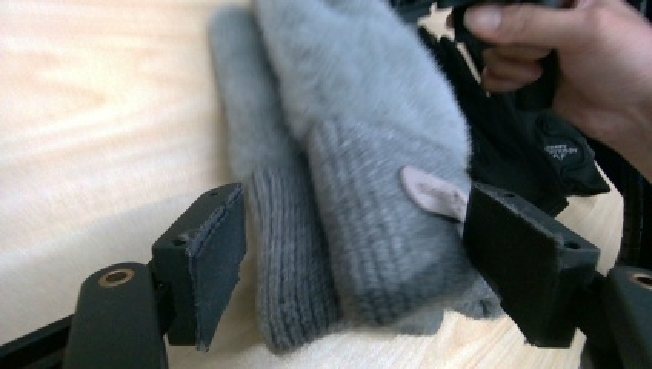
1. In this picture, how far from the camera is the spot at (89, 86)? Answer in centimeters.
13 centimeters
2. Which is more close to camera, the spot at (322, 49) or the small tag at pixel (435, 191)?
the small tag at pixel (435, 191)
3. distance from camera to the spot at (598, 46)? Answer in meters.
0.18 meters
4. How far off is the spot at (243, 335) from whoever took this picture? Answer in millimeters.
120 millimeters
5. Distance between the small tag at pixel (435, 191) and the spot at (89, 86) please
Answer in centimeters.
14 centimeters
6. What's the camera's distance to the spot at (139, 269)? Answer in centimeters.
7 centimeters
